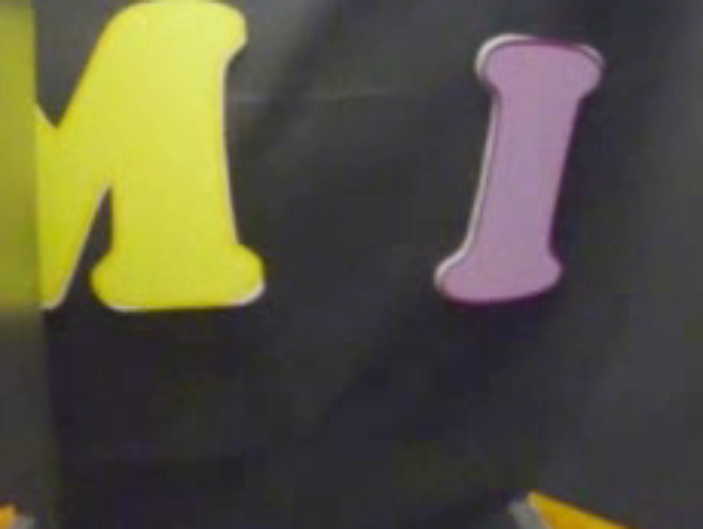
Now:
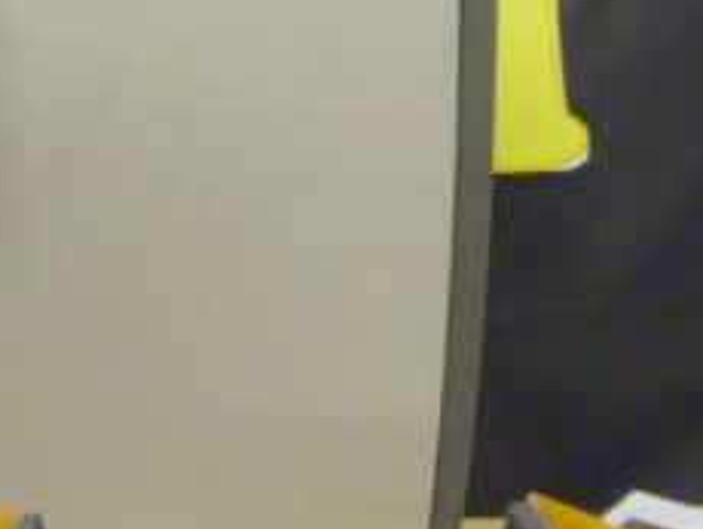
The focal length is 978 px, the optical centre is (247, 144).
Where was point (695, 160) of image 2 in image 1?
[391, 284]
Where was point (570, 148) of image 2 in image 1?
[242, 281]
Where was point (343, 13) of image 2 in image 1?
out of view
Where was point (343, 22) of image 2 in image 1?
out of view
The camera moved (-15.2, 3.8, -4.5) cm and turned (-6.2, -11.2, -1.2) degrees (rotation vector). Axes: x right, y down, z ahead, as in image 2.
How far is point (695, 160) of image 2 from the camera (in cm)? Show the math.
Same point in image 1: (391, 284)
Lens distortion: too large to triangulate
Depth by eye ≈ 93.7 cm
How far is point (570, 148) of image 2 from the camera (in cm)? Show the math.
Same point in image 1: (242, 281)
Lens distortion: too large to triangulate
Depth by eye ≈ 93.9 cm
